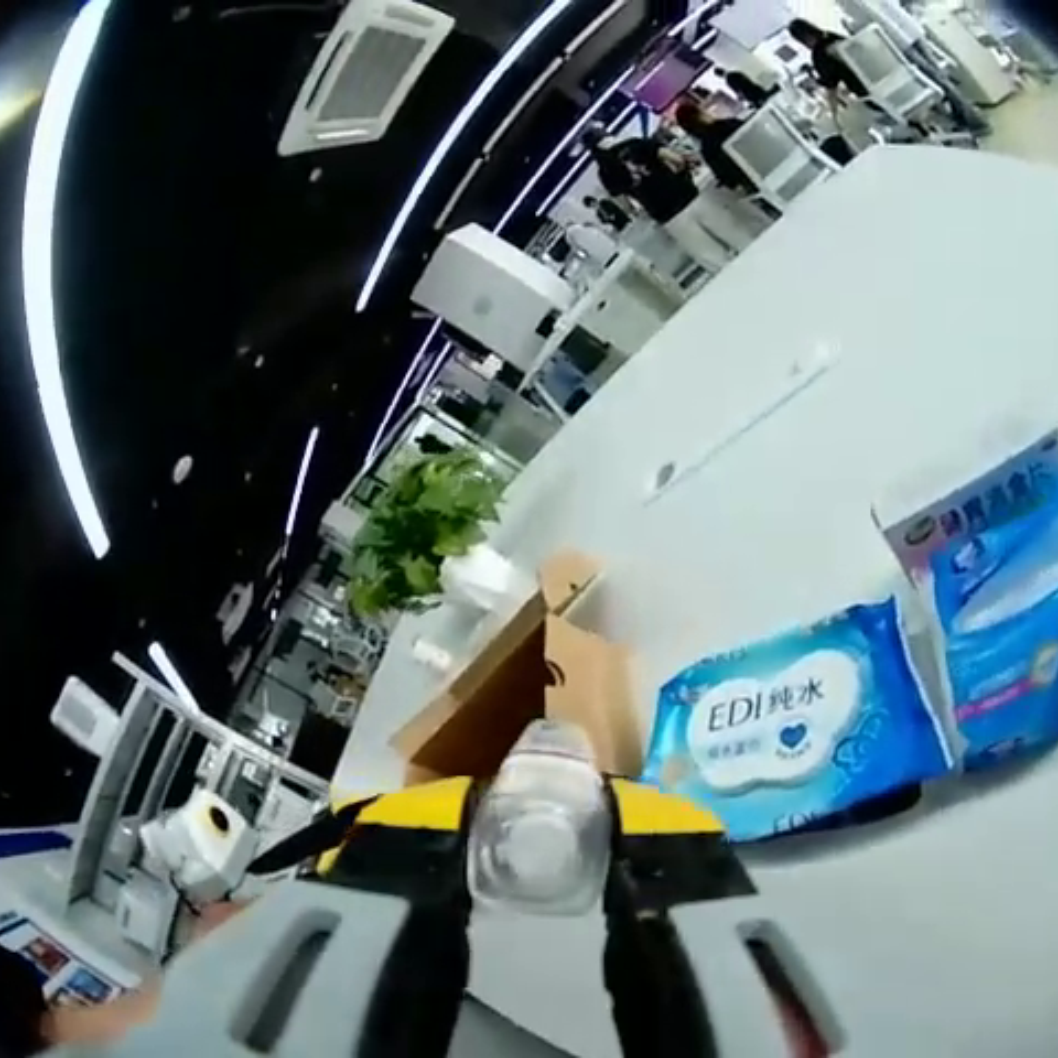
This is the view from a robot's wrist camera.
* **physical length of the green potted plant:** 37.0 cm
* **camera depth of the white label at x=774, y=728:** 20.7 cm
* **range to the green potted plant:** 79.2 cm
* **distance from the box at x=452, y=739 to the green potted plant at x=426, y=519:** 41.7 cm
